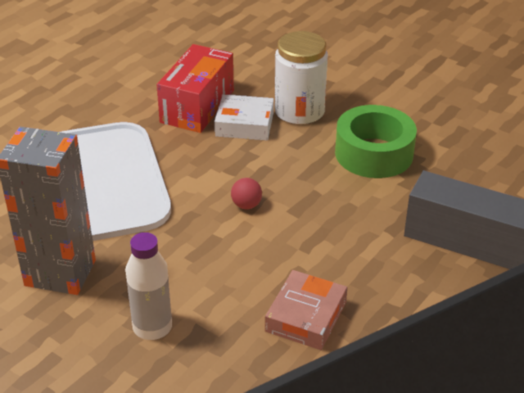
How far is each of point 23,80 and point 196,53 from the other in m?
0.296

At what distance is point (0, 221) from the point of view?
1.288 metres

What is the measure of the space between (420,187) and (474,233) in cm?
8.9

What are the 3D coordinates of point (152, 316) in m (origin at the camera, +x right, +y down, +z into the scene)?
(-0.126, 0.138, 1.103)

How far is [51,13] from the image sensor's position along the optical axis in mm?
1720

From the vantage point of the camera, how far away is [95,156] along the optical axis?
139.3cm

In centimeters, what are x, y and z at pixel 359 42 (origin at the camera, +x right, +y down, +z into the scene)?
(16.8, -26.6, 164.8)

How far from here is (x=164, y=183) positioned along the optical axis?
135.1cm

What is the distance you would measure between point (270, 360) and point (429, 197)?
0.976 feet

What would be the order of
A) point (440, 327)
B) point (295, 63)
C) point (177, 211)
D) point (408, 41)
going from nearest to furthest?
point (440, 327) < point (177, 211) < point (295, 63) < point (408, 41)

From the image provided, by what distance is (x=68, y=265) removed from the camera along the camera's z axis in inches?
45.33

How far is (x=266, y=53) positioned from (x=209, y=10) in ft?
0.592

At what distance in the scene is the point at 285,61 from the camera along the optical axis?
4.586 ft

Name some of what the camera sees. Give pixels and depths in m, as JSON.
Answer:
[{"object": "box", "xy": [244, 117], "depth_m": 1.426}]

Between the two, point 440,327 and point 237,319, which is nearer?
point 440,327

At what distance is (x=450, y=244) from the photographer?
1239 mm

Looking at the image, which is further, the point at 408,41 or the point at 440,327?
the point at 408,41

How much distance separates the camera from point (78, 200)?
113.6 cm
